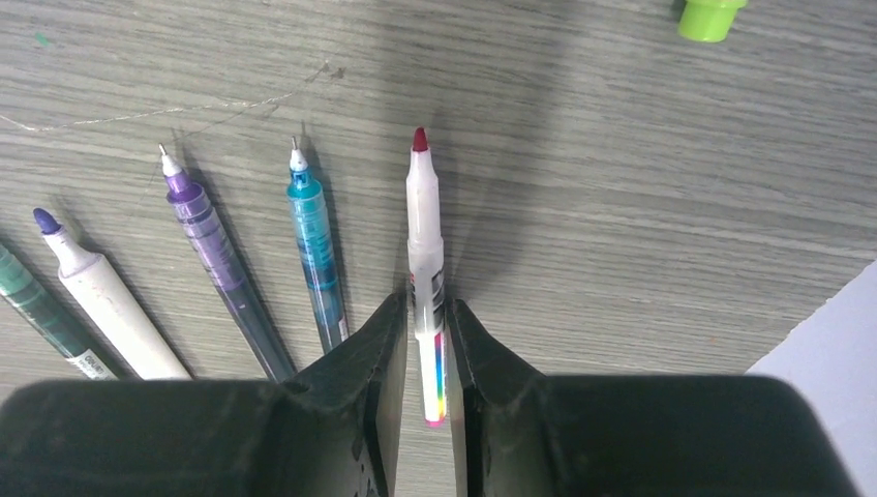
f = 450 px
> gripper to the green-ended pen at pixel column 40, row 310: go left or go right?
left
> What's the lateral misalignment of the lime cap at pixel column 704, row 30 relative to the jaws in cm? Leave out the unit. Use signs: + is right.
5
> Tell me whether the white pen at pixel column 89, row 279 is left or right of the end effector.
left
